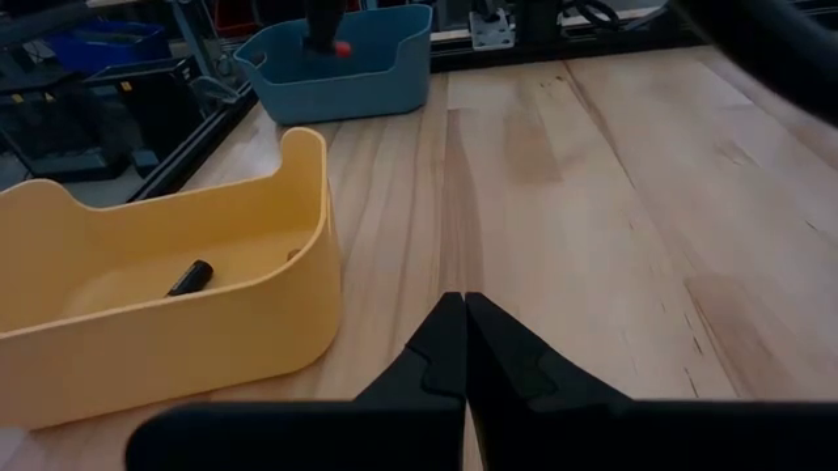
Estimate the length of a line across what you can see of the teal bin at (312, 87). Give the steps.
True size ≈ 18.3 cm
Edge pixels: (249, 78), (428, 56)
Size in pixels = √((428 - 249)² + (78 - 56)²) = 180 px
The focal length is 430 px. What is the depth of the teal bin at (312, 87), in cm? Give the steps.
Depth = focal length · true size / size in pixels = 430 · 18.3 / 180 = 43.7 cm
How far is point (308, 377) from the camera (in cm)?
22.0
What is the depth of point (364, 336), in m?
0.236
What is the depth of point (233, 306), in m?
0.175
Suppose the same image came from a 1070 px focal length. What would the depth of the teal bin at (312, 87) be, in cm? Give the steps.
Depth = focal length · true size / size in pixels = 1070 · 18.3 / 180 = 108.8 cm
